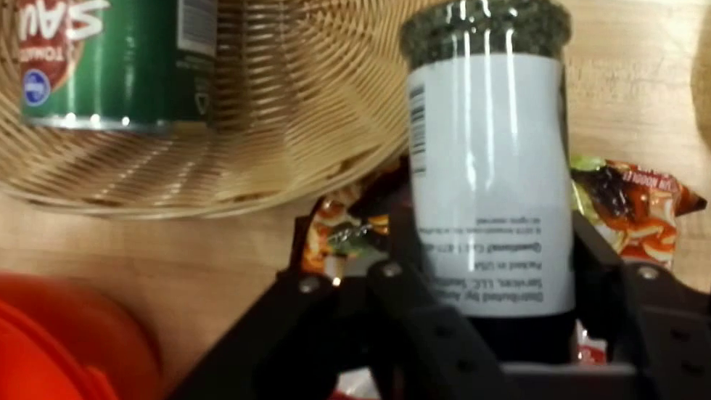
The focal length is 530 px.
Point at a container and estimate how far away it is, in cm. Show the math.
Location: (482, 42)
Edges: (411, 179), (570, 177)
Size in the image = sqrt((570 - 411)^2 + (179 - 177)^2) = 159 px
Real size ≈ 4.1 cm
Depth = focal length * real size / size in the image = 530 * 4.1 / 159 = 13.7 cm
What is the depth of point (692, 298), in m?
0.120
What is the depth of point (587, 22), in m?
0.236
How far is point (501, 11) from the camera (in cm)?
12.9
